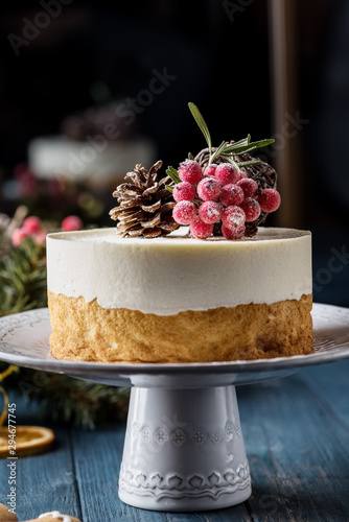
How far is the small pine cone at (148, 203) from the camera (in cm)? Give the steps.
Opposite edges: (157, 161), (157, 236)
Actual size ≈ 5.1 cm
Size in pixels = 236 − 161 = 75 px
Focal length ≈ 1180 px
Depth = focal length × actual size / size in pixels = 1180 × 5.1 / 75 = 80.2 cm
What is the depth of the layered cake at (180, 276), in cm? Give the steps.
Opposite edges: (46, 238), (311, 236)
Actual size ≈ 17.1 cm
Size in pixels = √((311 − 46)² + (238 − 236)²) = 265 px
Depth = focal length × actual size / size in pixels = 1180 × 17.1 / 265 = 76.1 cm
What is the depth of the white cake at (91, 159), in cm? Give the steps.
Opposite edges: (28, 155), (153, 162)
Actual size ≈ 21.0 cm
Size in pixels = √((153 − 28)² + (162 − 155)²) = 125 px
Depth = focal length × actual size / size in pixels = 1180 × 21.0 / 125 = 198.2 cm
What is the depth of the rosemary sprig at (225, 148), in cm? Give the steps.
Opposite edges: (168, 166), (270, 166)
Actual size ≈ 6.9 cm
Size in pixels = 270 − 168 = 102 px
Depth = focal length × actual size / size in pixels = 1180 × 6.9 / 102 = 79.8 cm
